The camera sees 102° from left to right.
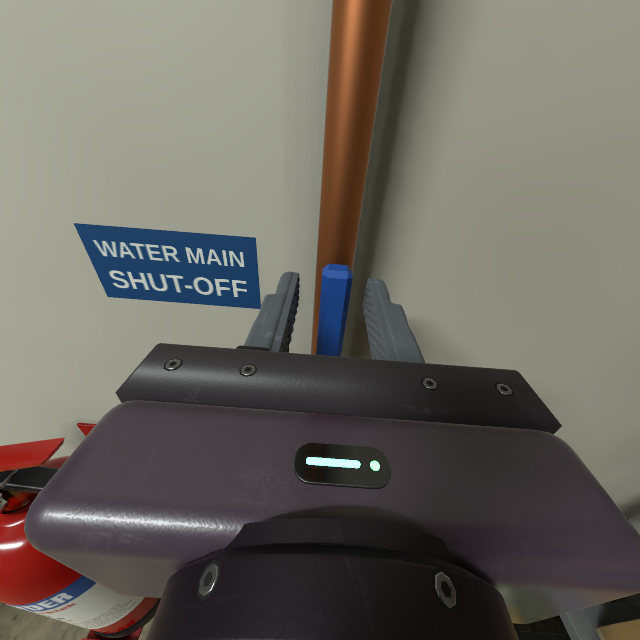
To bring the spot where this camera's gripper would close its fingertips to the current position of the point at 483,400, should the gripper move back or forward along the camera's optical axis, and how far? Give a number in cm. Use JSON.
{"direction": "back", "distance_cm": 9.4}

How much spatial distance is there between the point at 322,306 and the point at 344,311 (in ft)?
0.042

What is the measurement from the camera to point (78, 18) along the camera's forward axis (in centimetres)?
14.6

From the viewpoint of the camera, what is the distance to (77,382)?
0.330 meters

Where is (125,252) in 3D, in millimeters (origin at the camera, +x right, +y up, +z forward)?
(-169, 59, 225)

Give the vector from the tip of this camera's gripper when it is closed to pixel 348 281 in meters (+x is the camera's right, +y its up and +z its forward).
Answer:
(0.007, 0.001, -0.028)

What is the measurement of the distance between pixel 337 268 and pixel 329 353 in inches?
2.17

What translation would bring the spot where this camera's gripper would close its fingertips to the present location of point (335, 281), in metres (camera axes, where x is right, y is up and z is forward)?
(0.001, 0.001, -0.029)

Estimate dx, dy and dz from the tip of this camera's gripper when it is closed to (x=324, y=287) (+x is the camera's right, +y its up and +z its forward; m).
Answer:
(-0.005, -0.002, -0.025)

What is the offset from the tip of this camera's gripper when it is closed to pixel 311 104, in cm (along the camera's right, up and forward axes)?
(-1.3, 11.7, 0.1)

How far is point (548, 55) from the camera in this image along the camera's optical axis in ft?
0.482

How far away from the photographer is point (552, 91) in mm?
155

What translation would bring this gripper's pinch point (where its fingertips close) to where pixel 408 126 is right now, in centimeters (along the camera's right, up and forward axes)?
(5.0, 10.6, 0.5)

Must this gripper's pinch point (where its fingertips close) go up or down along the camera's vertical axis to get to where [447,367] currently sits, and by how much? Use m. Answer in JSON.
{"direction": "down", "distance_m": 0.033}

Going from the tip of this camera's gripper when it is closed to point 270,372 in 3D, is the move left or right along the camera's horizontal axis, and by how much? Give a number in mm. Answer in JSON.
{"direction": "left", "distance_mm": 21}

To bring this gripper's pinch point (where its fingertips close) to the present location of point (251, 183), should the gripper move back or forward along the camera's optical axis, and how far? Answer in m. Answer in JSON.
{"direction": "forward", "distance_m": 0.028}

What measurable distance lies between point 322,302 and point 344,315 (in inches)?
0.59

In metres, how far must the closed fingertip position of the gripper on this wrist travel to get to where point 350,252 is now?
0.027

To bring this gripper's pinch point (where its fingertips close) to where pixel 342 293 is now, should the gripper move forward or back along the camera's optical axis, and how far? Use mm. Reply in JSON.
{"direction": "back", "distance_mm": 25}

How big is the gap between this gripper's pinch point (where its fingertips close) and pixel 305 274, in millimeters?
74
